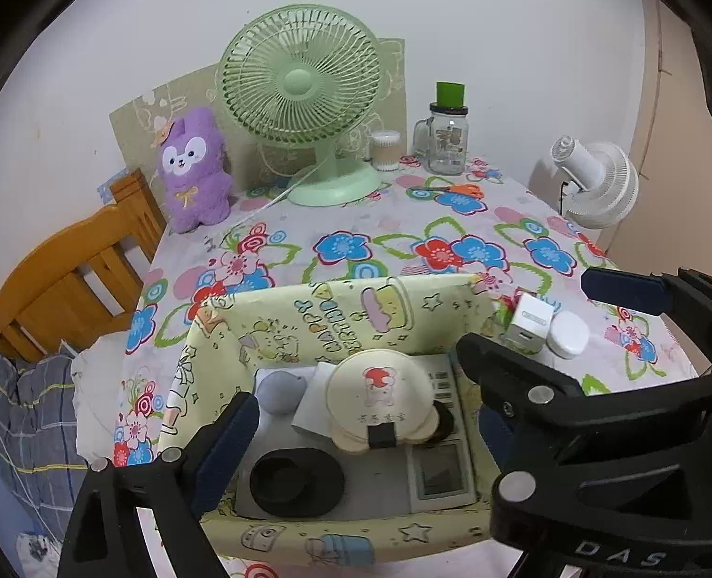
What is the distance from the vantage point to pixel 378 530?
88mm

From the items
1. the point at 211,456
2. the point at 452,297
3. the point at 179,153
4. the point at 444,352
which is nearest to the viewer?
the point at 211,456

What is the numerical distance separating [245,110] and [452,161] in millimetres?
369

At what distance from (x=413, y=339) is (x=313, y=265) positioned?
17.8cm

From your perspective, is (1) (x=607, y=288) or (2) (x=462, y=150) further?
(2) (x=462, y=150)

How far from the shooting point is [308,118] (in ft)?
1.050

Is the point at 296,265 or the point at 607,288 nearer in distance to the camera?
the point at 607,288

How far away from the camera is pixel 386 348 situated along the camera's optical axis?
0.215 m

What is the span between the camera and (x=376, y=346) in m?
0.213

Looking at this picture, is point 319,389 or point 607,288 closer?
point 607,288

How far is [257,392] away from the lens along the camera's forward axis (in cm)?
22.2

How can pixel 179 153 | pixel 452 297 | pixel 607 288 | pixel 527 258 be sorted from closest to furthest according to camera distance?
pixel 607 288, pixel 452 297, pixel 527 258, pixel 179 153

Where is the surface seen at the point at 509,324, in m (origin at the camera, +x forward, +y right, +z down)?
(0.240, 0.142, 0.030)

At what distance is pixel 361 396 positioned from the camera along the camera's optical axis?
0.589ft

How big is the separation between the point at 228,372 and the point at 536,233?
43.2 cm

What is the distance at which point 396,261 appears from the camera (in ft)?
1.088

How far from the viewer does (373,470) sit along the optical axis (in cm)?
17.7

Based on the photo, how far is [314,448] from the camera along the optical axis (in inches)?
7.51

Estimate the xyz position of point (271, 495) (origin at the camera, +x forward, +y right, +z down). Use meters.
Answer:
(0.154, -0.060, 0.139)

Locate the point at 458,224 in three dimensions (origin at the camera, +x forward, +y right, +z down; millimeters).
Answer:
(390, 146, -95)

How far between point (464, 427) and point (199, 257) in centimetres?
41.5

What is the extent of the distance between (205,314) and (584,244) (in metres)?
0.502

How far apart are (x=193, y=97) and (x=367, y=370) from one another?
55.3cm
